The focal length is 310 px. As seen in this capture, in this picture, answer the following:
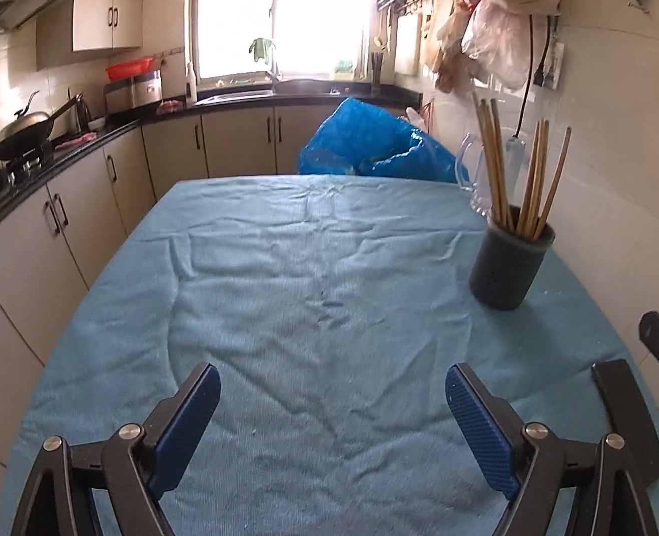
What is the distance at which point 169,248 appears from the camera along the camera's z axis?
0.392 metres

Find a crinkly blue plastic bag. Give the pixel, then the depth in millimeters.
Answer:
[372, 147], 841 millimeters

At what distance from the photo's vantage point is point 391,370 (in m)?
0.255

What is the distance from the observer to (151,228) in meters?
0.437

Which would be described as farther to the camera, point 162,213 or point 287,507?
point 162,213

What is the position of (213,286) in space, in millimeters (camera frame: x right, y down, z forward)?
(-132, 21, 334)

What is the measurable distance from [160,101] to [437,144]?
1.449 meters

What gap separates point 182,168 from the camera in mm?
1459

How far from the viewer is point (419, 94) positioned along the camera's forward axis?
1300 millimetres

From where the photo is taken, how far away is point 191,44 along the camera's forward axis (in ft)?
4.919

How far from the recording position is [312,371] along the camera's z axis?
0.827 ft

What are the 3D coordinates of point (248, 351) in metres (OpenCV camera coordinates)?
(-0.074, 0.075, 0.266)

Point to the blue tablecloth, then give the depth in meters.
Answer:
[317, 328], 0.292 meters

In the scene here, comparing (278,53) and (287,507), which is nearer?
(287,507)

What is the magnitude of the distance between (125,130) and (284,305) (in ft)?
4.714

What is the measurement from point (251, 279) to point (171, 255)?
0.432 ft

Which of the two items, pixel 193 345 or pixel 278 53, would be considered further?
pixel 278 53

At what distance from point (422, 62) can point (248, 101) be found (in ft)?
2.853

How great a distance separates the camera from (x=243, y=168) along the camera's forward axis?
149.4 centimetres
